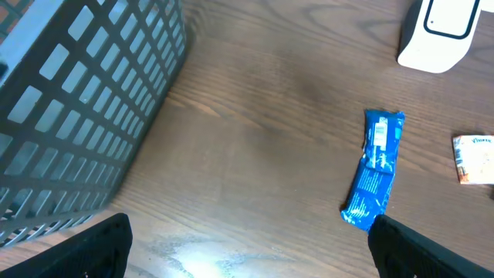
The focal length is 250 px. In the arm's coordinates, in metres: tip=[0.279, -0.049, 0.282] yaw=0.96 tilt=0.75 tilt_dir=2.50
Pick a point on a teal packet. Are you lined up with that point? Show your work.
Teal packet: at (376, 171)
Spot straight below the gripper: (241, 218)
Offset right in the picture ≈ 0.203 m
Offset up in the picture ≈ 0.070 m
Picture right, in the arm's axes = (cos(yaw), sin(yaw)) = (cos(0.96), sin(0.96)) = (0.574, 0.819)
Picture up, in the arm's axes = (-sin(yaw), cos(yaw)) = (-0.819, 0.574)
Move = offset right · picture right + offset up · picture up = 0.203 · (0.574, 0.819) + 0.070 · (-0.819, 0.574) = (0.059, 0.206) m
New position = tip + move = (0.279, -0.049) + (0.059, 0.206) = (0.338, 0.157) m
Length of the move = √(0.059² + 0.206²) = 0.214 m
Lined up (within 0.02 m)? 0.214 ≥ 0.02, so no
